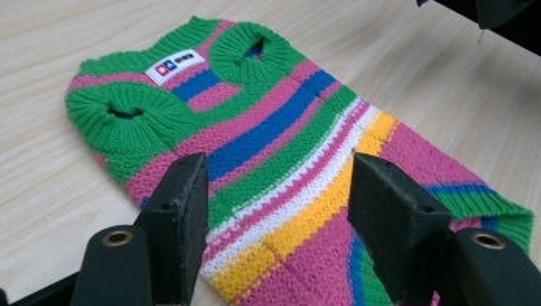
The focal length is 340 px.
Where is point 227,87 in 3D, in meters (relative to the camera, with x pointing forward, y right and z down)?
(0.219, -0.028, -0.043)

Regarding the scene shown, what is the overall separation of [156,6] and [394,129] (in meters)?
0.205

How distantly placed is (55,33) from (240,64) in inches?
5.07

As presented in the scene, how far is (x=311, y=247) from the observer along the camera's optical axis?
0.535ft

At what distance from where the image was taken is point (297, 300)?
146 mm

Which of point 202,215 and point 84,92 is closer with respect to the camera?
point 202,215

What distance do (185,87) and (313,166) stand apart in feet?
0.305

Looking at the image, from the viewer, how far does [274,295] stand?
14.5 cm

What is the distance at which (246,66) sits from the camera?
22.7 cm

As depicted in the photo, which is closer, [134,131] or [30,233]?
[30,233]

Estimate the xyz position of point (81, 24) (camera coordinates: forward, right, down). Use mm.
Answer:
(234, -136, -93)

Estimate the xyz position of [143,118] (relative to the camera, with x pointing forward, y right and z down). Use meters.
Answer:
(0.176, -0.068, -0.018)

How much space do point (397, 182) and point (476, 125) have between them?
0.742ft

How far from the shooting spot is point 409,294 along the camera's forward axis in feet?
0.256

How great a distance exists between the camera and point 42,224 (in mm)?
146

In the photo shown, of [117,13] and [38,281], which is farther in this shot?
[117,13]

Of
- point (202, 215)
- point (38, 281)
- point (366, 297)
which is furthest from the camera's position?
point (366, 297)

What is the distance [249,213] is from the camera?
167mm

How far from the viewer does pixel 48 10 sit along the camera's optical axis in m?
0.234

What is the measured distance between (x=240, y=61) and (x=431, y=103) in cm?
15.5

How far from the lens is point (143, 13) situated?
258 millimetres

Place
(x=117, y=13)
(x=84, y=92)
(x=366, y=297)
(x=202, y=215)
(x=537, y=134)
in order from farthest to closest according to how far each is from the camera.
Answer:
(x=537, y=134)
(x=117, y=13)
(x=84, y=92)
(x=366, y=297)
(x=202, y=215)

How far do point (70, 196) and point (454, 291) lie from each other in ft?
0.528
